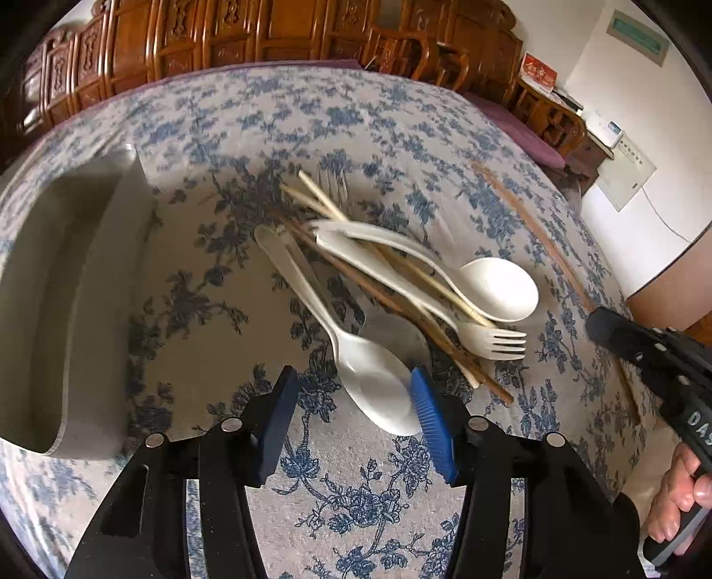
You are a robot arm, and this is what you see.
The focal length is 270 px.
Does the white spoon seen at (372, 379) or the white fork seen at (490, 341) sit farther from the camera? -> The white fork is the farther one.
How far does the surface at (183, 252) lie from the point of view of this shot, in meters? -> Roughly 0.158 meters.
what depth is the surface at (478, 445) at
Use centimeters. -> The camera is 6.5 centimeters from the surface at (478, 445).
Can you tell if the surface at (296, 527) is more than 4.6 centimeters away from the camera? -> Yes
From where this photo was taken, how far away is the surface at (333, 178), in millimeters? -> 219 millimeters or so.
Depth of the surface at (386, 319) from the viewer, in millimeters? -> 149 millimeters or so.
